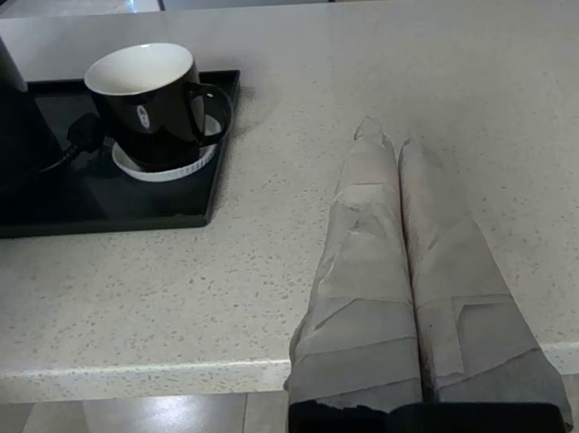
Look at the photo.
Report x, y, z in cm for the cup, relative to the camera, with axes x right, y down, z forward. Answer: (-16.0, -7.5, 39.9)
